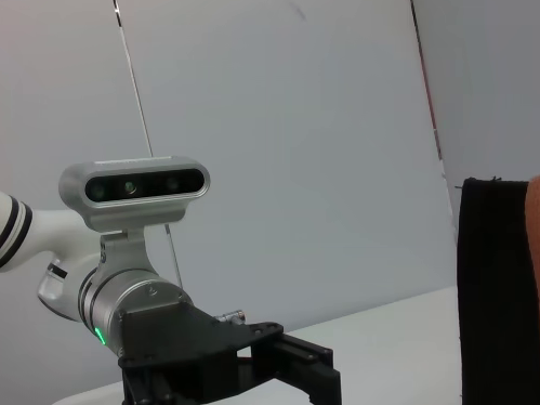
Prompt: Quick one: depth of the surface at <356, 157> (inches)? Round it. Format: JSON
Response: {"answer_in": 36}

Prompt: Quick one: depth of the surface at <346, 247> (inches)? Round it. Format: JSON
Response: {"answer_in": 36}

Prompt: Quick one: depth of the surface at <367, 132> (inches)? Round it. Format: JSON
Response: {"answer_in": 36}

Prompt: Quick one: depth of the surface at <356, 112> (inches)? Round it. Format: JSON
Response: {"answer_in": 36}

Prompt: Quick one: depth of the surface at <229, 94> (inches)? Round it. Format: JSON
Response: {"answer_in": 34}

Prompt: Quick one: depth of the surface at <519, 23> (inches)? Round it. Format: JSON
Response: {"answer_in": 30}

